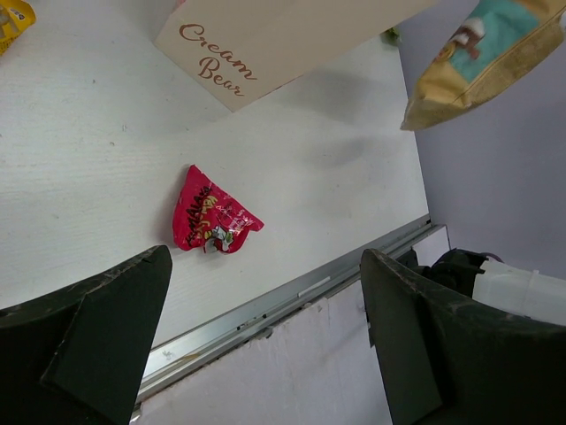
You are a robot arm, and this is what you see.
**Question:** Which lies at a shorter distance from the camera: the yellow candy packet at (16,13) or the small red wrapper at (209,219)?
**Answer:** The yellow candy packet.

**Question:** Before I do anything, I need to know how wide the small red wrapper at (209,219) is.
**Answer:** 3.1 inches.

